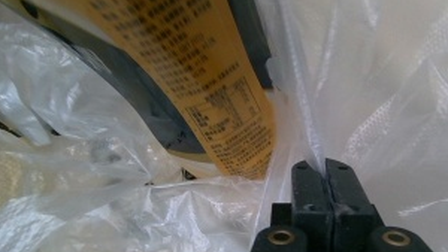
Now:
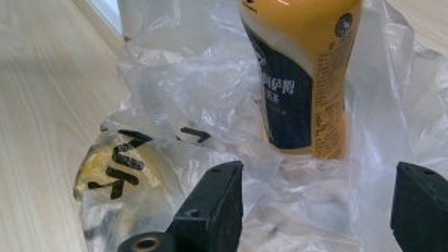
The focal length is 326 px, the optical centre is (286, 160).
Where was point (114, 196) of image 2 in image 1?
out of view
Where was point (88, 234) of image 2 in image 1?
out of view
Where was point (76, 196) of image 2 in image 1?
out of view
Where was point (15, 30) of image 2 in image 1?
out of view
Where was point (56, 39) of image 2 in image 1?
out of view
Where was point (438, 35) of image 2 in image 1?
out of view
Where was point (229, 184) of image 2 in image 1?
on the gripper
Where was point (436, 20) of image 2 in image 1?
out of view
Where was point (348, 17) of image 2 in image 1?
out of view
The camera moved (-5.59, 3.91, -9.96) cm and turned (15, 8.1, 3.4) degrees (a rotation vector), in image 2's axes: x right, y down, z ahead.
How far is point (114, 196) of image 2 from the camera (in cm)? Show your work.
Same point in image 1: out of view, so can't triangulate
Depth ≈ 18.4 cm
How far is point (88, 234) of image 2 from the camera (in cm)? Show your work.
Same point in image 1: out of view, so can't triangulate
Depth ≈ 17.5 cm
